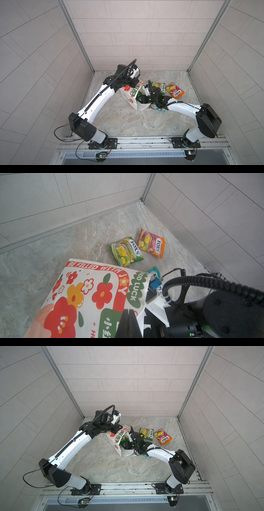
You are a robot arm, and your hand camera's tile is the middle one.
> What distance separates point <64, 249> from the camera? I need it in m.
0.402 m
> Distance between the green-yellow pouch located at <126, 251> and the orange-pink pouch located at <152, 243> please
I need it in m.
0.165 m
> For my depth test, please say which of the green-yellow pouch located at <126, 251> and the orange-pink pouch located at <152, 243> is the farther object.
The orange-pink pouch
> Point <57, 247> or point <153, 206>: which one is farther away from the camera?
Point <153, 206>
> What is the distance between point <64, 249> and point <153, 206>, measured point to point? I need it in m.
0.671 m
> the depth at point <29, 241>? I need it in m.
0.380 m
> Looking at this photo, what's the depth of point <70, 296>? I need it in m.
0.188 m
